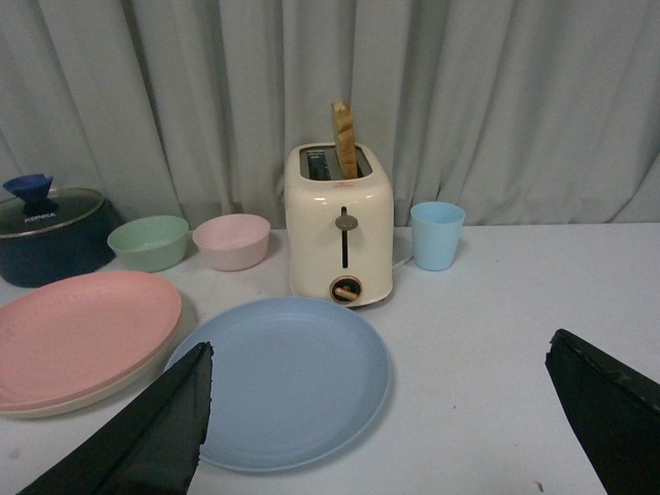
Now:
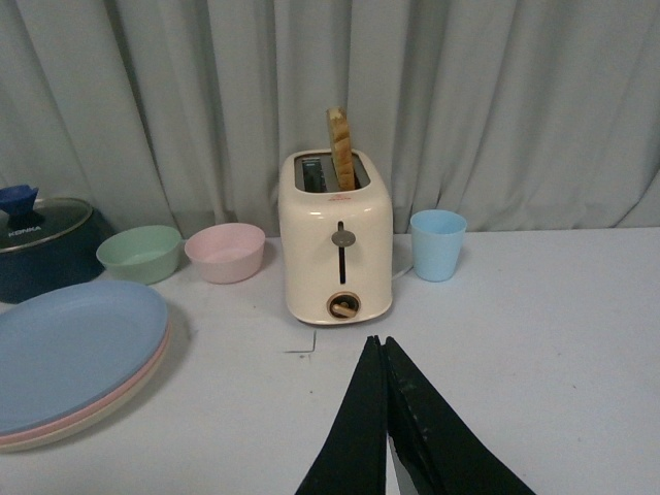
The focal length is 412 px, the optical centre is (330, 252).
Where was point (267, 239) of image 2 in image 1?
[272, 230]
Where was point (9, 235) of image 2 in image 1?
[25, 221]
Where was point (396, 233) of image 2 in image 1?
[397, 225]
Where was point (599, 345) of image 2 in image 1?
[591, 330]
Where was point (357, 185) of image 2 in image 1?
[359, 174]
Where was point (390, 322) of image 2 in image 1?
[390, 307]
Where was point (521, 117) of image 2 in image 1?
[518, 112]
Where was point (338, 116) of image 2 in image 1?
[342, 108]
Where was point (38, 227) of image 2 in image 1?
[53, 214]
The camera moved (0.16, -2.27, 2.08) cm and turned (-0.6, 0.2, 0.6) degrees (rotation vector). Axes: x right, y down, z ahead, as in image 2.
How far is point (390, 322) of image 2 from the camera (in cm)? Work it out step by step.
Same point in image 1: (390, 307)
Lens distortion: small
Corrected for the turn = (390, 307) rotated by (0.6, -0.2, -0.6) degrees = (389, 302)
Shift in y = 302 - 322 = -20 px
Pixels from centre = 302 - 252 = 50 px
Depth = (focal length * move down - pixels from centre * move ahead) / shift = (412 * (-2.27) - 50 * 2.08) / (-20) = (-935.24 - 104) / (-20) = -1039.24 / (-20) = 52.0 cm
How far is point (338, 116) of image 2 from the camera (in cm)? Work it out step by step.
Same point in image 1: (342, 108)
Lens distortion: small
Corrected for the turn = (342, 108) rotated by (0.6, -0.2, -0.6) degrees = (339, 103)
Shift in y = 103 - 116 = -13 px
Pixels from centre = 103 - 252 = -149 px
Depth = (focal length * move down - pixels from centre * move ahead) / shift = (412 * (-2.27) - (-149) * 2.08) / (-13) = (-935.24 - (-309.92)) / (-13) = -625.32 / (-13) = 48.1 cm
